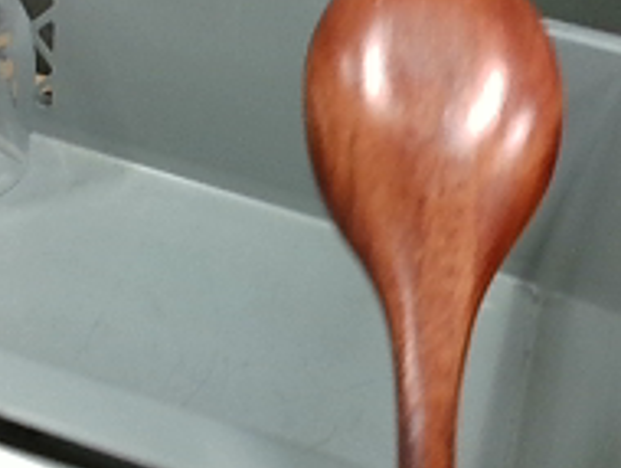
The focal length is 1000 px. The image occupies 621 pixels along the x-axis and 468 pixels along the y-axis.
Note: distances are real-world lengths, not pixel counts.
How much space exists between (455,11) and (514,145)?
0.078 ft

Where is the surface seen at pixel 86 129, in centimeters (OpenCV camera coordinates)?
(-11.0, -5.1, 49.2)

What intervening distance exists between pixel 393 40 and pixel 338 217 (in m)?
0.029

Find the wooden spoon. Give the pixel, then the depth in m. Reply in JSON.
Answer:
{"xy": [433, 181], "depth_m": 0.149}

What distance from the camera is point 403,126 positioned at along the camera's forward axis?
151 mm

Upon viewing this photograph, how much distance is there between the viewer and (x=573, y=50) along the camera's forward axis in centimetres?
40.5

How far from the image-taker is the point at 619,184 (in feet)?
1.111

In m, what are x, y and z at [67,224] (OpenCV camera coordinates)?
(-0.107, -0.004, 0.442)

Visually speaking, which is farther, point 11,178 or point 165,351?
point 11,178

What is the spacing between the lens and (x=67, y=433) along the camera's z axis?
18.7 centimetres

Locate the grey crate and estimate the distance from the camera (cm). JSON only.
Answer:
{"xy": [616, 312], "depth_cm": 26.9}

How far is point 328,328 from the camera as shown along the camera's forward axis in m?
0.410

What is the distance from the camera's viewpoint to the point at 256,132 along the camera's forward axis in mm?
466

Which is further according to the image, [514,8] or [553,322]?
[553,322]

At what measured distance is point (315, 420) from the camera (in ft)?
1.193

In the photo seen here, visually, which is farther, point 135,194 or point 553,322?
point 135,194

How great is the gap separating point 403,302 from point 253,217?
1.068 ft

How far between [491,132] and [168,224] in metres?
0.318

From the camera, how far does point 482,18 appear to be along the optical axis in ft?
0.516
